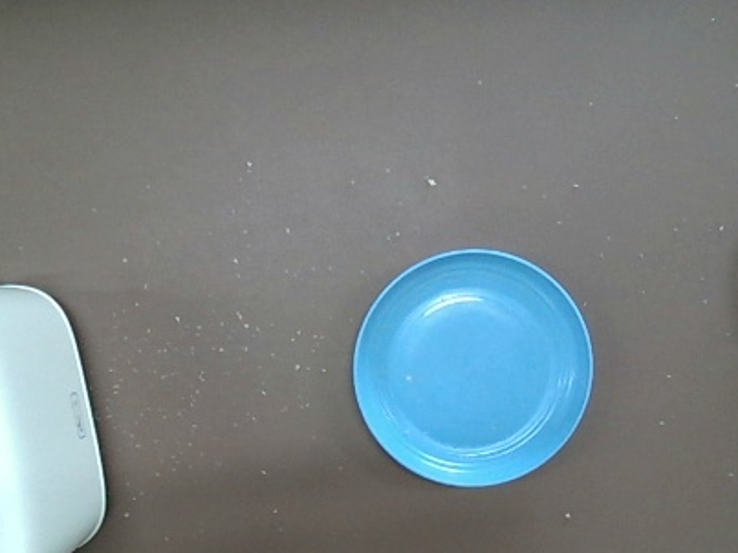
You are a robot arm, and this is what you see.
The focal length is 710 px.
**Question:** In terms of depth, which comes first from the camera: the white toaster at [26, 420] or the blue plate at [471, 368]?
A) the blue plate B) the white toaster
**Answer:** B

